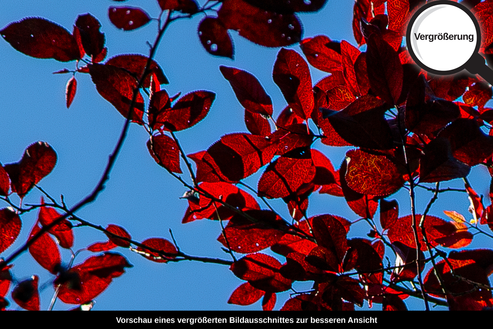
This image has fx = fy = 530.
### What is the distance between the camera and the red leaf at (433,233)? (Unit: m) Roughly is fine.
Around 0.42 meters

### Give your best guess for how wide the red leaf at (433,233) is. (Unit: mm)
Around 27 millimeters

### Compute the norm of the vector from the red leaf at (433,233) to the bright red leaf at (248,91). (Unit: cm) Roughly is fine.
Around 19 centimeters

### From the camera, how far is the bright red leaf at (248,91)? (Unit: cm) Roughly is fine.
Around 37 centimeters

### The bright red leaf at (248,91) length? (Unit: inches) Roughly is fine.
Around 2 inches

